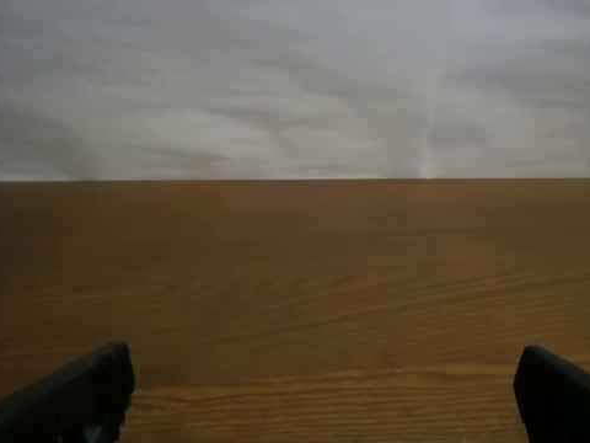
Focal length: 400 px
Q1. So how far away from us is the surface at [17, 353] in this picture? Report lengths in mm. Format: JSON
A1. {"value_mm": 330}

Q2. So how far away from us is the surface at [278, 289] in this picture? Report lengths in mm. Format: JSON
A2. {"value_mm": 403}

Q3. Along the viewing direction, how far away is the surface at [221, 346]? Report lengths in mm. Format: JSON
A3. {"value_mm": 337}

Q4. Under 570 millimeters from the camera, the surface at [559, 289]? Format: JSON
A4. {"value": true}

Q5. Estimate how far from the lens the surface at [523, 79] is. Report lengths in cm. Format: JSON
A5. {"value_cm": 59.5}

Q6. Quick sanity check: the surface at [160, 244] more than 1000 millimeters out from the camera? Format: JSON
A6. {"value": false}

